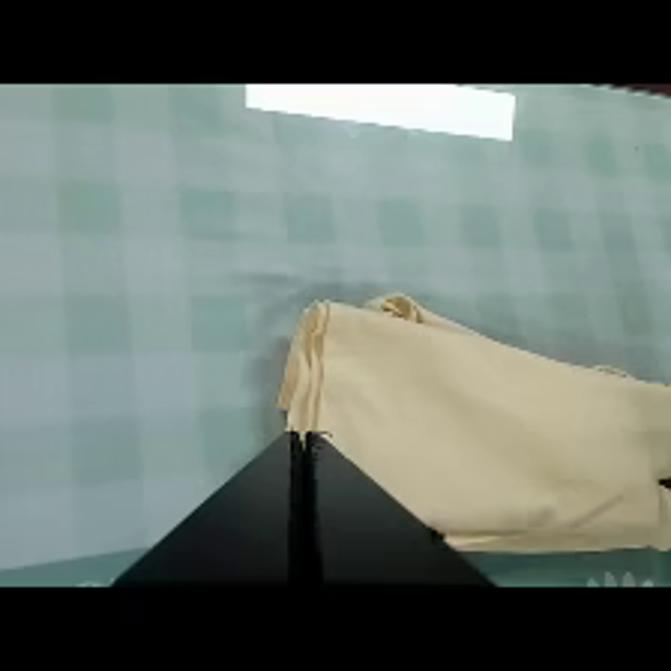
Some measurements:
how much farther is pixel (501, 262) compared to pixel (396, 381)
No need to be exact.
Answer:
~9 centimetres
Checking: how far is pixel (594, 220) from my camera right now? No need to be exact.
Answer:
~64 centimetres
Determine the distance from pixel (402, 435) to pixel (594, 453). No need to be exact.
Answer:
~16 centimetres
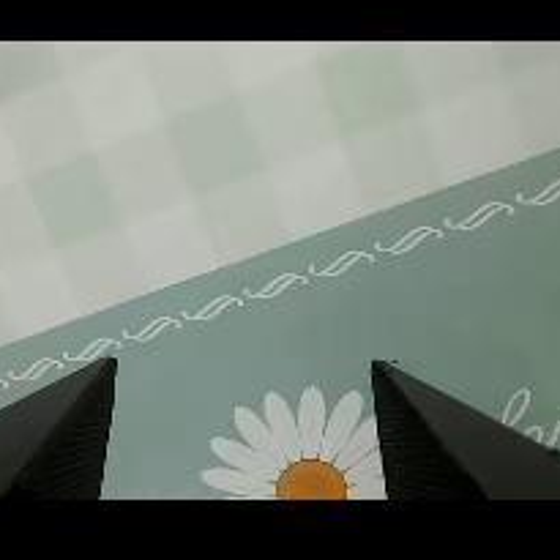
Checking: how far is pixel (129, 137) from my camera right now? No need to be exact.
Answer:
~32 centimetres
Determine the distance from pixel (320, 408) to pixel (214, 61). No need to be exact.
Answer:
~18 centimetres
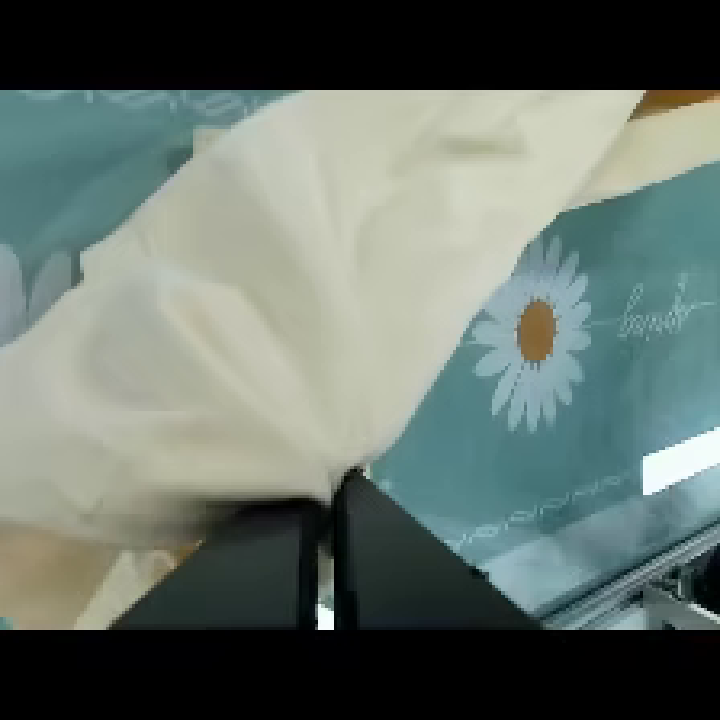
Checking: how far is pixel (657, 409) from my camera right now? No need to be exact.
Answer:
~59 centimetres
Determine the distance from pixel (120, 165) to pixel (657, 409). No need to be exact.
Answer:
~45 centimetres
